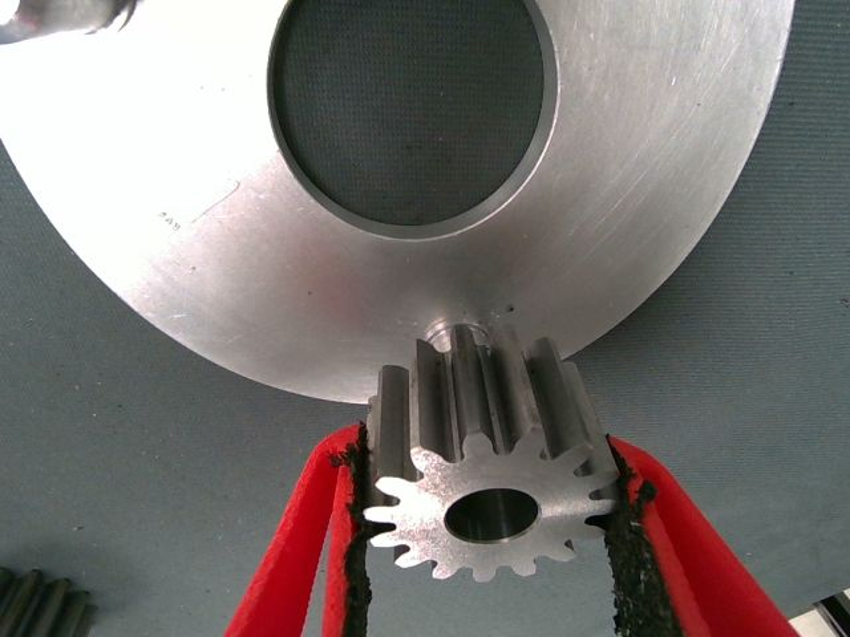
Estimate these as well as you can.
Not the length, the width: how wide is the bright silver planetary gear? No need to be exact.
4cm
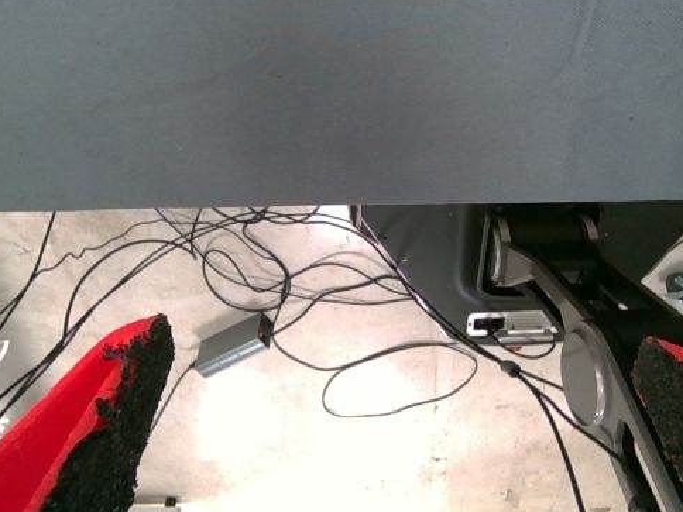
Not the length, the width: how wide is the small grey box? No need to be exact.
9cm
